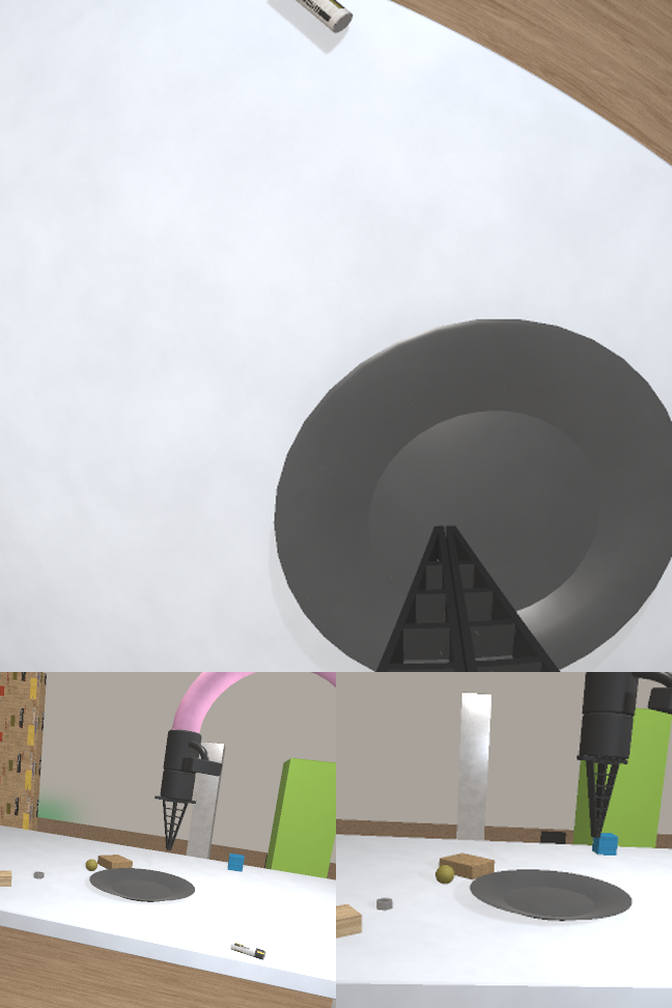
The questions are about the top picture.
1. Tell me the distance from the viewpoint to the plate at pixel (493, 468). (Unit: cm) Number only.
25.9
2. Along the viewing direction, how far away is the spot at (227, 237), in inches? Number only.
10.5
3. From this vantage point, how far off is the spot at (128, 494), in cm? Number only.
29.0
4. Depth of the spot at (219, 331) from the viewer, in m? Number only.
0.273
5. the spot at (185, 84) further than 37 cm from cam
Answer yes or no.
No.
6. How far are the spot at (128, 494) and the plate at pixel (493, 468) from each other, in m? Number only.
0.215
